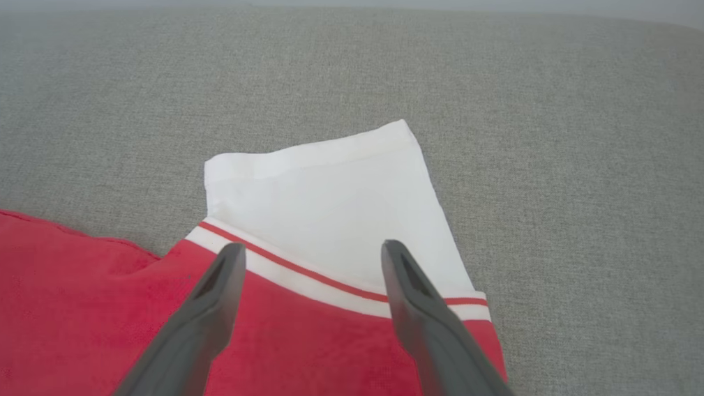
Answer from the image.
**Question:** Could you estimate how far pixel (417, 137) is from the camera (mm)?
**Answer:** Approx. 232 mm.

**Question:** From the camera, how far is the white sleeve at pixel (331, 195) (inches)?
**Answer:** Approx. 8.1 in.

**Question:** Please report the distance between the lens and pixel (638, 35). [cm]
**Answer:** Approx. 30.4 cm.

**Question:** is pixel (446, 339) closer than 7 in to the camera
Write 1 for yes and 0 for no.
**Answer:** 1

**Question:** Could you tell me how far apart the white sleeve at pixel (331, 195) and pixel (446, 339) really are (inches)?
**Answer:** Approx. 5.6 in.

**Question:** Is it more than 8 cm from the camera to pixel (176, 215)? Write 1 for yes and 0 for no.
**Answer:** 1

